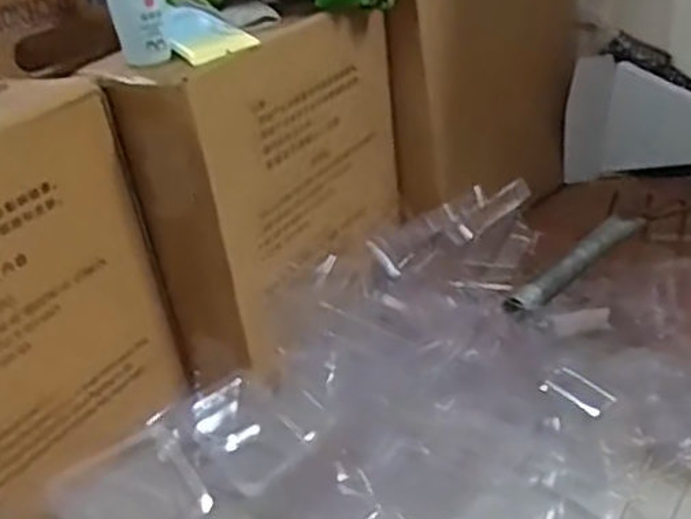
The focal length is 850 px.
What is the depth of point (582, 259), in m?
0.724
